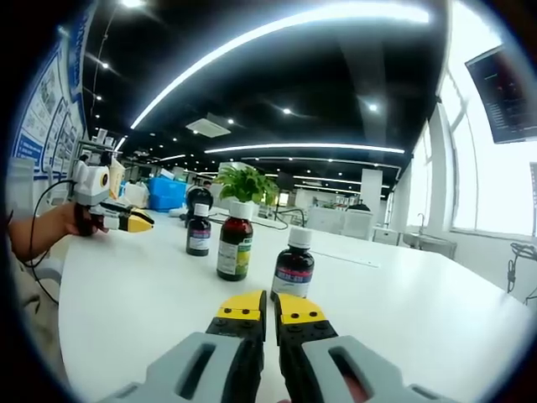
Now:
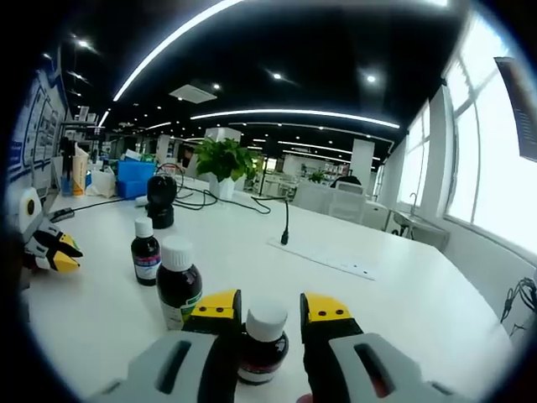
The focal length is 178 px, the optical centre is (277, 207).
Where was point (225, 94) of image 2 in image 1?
[238, 129]
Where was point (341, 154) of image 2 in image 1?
[351, 186]
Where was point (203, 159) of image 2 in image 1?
[227, 184]
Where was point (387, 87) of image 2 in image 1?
[388, 115]
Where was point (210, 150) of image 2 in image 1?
[233, 176]
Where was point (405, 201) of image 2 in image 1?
[414, 223]
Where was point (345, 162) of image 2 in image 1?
[355, 193]
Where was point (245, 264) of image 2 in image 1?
[272, 254]
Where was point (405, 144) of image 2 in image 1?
[411, 168]
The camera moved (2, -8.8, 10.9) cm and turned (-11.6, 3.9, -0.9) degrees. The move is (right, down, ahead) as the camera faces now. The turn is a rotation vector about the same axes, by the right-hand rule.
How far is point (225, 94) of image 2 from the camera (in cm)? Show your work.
In image 1: (238, 129)
Lens distortion: too large to triangulate
Estimated depth ~ 353.9 cm
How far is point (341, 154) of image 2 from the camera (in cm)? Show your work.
In image 1: (351, 186)
Lens distortion: too large to triangulate
Estimated depth ~ 506.2 cm
